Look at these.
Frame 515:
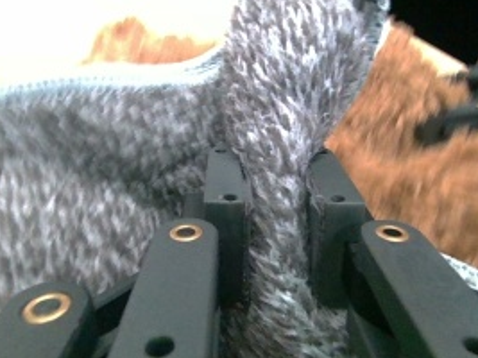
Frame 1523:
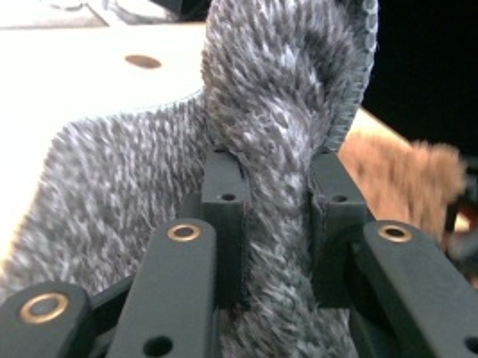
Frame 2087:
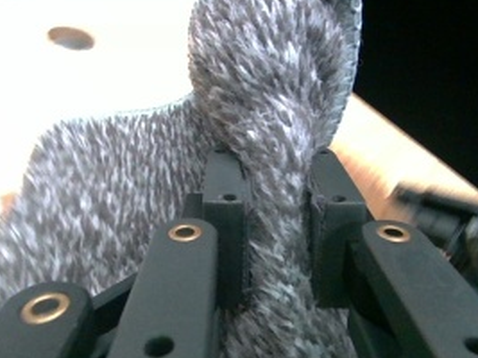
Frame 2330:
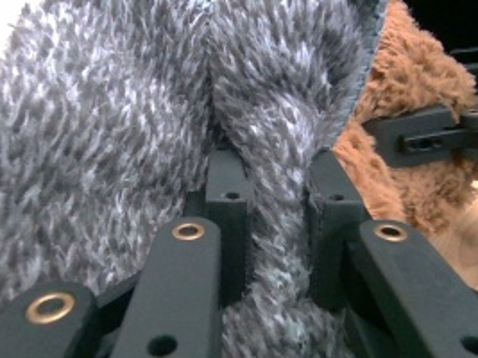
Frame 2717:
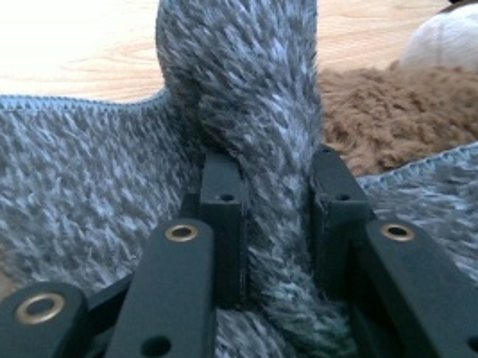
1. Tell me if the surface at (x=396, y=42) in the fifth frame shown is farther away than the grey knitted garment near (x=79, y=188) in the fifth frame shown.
yes
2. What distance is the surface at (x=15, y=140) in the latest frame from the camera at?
The surface at (x=15, y=140) in the latest frame has a depth from the camera of 4.7 inches.
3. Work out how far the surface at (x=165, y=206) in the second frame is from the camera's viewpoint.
The estimated depth of the surface at (x=165, y=206) in the second frame from the camera is 5.5 inches.
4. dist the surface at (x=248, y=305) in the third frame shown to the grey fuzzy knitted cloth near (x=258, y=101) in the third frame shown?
The Euclidean distance from the surface at (x=248, y=305) in the third frame shown to the grey fuzzy knitted cloth near (x=258, y=101) in the third frame shown measures 2.0 inches.
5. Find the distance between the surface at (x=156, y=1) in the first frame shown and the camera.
The surface at (x=156, y=1) in the first frame shown sits 16.8 inches from the camera.
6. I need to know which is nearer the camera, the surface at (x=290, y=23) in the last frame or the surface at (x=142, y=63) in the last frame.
Checking the surface at (x=290, y=23) in the last frame against the surface at (x=142, y=63) in the last frame, the one with less depth is the surface at (x=290, y=23) in the last frame.
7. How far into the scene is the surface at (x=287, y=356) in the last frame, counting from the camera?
Looking through the camera, the surface at (x=287, y=356) in the last frame is about 3.3 inches away.
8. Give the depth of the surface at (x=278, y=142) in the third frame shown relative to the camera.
Measured from the camera, the surface at (x=278, y=142) in the third frame shown is 3.8 inches away.
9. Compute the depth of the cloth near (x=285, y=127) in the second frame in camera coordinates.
The camera is separated from the cloth near (x=285, y=127) in the second frame by 3.9 inches.
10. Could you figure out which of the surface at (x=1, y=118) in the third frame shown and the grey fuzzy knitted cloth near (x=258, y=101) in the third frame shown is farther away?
In terms of distance to the camera, between the surface at (x=1, y=118) in the third frame shown and the grey fuzzy knitted cloth near (x=258, y=101) in the third frame shown the larger belongs to the surface at (x=1, y=118) in the third frame shown.
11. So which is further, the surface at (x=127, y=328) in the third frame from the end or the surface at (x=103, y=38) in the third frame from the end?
Of the surface at (x=127, y=328) in the third frame from the end and the surface at (x=103, y=38) in the third frame from the end, the camera is farther from the surface at (x=103, y=38) in the third frame from the end.
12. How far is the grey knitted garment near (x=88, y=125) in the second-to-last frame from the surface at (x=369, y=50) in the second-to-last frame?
The actual distance between the grey knitted garment near (x=88, y=125) in the second-to-last frame and the surface at (x=369, y=50) in the second-to-last frame is close to 3.4 inches.
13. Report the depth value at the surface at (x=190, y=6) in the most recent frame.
The z-distance from the camera to the surface at (x=190, y=6) in the most recent frame is 3.9 inches.
